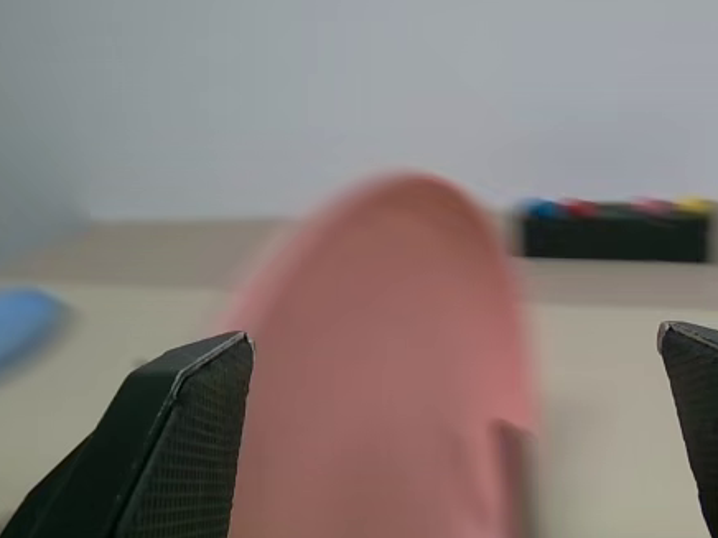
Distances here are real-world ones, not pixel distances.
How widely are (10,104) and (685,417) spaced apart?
1.014 meters

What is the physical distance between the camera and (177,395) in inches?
2.86

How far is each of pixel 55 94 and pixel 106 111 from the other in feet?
0.267

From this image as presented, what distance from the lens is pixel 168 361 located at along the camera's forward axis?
0.263 feet

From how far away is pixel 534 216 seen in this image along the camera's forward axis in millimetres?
551

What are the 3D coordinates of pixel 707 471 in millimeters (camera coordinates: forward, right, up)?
(85, 48, -28)

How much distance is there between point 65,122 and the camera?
902mm

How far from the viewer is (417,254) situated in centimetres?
22.0

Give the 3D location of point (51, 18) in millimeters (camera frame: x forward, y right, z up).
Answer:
(847, -380, 310)

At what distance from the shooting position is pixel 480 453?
0.823ft

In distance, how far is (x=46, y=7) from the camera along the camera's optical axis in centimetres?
84.4

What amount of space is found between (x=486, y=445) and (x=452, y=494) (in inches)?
1.27

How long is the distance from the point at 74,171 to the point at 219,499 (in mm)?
938

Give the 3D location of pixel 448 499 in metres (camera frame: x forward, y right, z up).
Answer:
(0.229, 0.032, -0.083)

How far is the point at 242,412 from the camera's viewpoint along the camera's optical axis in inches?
3.86

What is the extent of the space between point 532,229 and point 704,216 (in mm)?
135

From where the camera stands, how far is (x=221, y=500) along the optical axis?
0.281 ft
